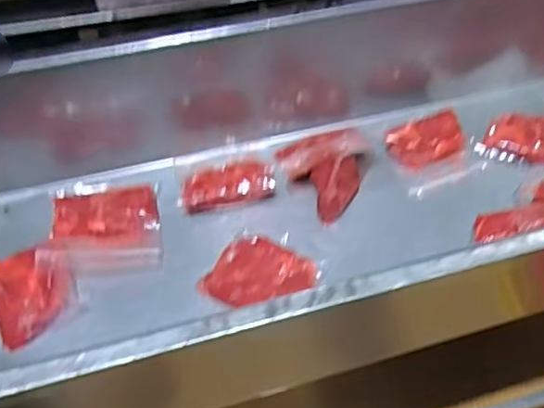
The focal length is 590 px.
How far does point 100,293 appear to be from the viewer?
3.088 ft

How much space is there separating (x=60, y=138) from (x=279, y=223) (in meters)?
0.397

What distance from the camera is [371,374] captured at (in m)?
1.362

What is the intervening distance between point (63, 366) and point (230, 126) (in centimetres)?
60.7

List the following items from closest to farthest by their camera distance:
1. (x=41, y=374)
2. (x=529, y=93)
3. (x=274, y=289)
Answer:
(x=41, y=374), (x=274, y=289), (x=529, y=93)

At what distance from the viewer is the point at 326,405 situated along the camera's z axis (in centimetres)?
135.5

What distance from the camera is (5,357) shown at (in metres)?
0.898

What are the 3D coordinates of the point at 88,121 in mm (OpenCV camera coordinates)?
(-290, -134, 1092)

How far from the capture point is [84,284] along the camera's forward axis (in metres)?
0.946

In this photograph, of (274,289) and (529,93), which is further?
(529,93)

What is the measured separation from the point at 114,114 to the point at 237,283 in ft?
1.265

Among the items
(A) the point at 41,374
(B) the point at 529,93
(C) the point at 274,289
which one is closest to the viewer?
(A) the point at 41,374

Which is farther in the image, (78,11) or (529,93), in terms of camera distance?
(529,93)

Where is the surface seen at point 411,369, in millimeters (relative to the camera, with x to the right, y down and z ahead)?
(329, 391, 1348)

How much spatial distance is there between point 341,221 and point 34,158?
519 mm

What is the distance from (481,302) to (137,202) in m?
0.789

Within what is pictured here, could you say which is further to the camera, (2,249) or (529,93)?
(529,93)

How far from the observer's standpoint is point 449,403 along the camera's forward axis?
1.320 metres

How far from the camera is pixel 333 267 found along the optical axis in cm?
91.0

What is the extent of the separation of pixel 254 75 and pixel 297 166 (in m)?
0.213

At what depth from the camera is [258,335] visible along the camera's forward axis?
138.4cm

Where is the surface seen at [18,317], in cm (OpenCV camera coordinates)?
(-33.5, 16.0, 91.2)

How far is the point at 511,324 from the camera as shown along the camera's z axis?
4.255 ft
